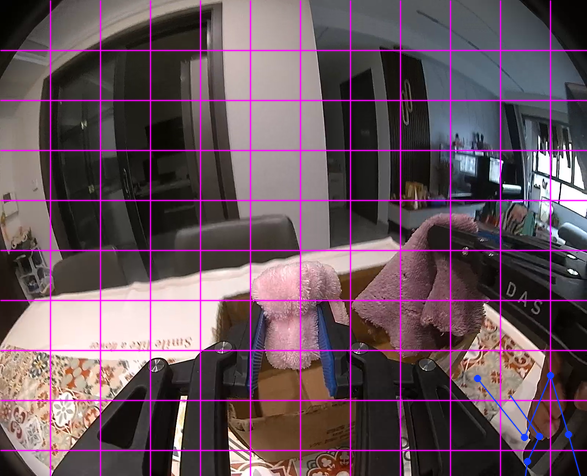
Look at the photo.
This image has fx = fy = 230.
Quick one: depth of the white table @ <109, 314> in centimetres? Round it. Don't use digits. forty-two centimetres
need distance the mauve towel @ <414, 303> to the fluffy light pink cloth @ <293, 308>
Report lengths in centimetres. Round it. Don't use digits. eleven centimetres
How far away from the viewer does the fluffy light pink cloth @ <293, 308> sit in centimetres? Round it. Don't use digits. eleven centimetres
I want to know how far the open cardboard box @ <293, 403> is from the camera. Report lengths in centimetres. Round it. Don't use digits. twenty-five centimetres
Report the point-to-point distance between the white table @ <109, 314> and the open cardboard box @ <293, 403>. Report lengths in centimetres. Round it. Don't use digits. fifty centimetres
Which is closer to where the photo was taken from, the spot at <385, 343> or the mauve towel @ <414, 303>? the mauve towel @ <414, 303>
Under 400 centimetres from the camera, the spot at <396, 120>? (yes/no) yes
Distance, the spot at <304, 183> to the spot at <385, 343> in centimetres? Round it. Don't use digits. one hundred twenty-one centimetres
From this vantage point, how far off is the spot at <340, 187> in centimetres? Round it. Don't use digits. three hundred forty-seven centimetres
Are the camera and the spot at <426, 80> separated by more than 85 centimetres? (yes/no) yes
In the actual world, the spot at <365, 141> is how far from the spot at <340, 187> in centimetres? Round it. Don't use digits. ninety-five centimetres
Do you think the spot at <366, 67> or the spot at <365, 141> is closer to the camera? the spot at <366, 67>
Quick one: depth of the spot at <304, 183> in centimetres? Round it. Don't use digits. one hundred thirty-eight centimetres
